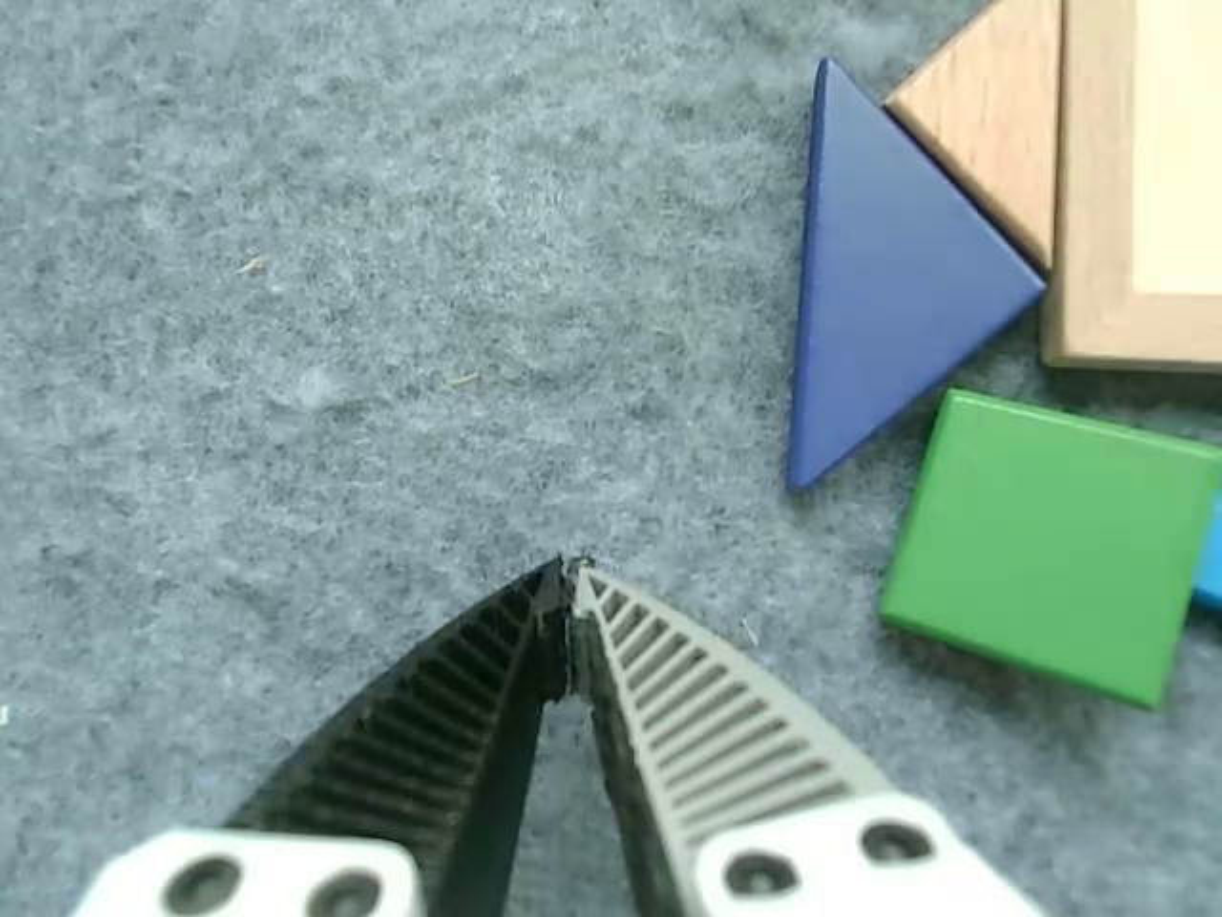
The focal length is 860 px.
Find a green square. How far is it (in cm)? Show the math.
Position in the image: (1054, 539)
Endpoints: (1018, 661), (1092, 420)
Apparent size = sqrt((1092 - 1018)**2 + (661 - 420)**2) = 252 px
Actual size ~ 3.4 cm
Depth = focal length * actual size / apparent size = 860 * 3.4 / 252 = 11.6 cm
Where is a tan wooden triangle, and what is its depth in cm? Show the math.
Position in the image: (982, 104)
Endpoints: (908, 129), (1057, 134)
Apparent size = sqrt((1057 - 908)**2 + (134 - 129)**2) = 149 px
Actual size ~ 2.1 cm
Depth = focal length * actual size / apparent size = 860 * 2.1 / 149 = 12.1 cm
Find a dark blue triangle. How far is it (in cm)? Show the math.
Position in the image: (909, 277)
Endpoints: (803, 273), (1041, 291)
Apparent size = sqrt((1041 - 803)**2 + (291 - 273)**2) = 239 px
Actual size ~ 3.3 cm
Depth = focal length * actual size / apparent size = 860 * 3.3 / 239 = 11.9 cm
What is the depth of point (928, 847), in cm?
7.3
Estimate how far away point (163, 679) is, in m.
0.138
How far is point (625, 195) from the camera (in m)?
0.137
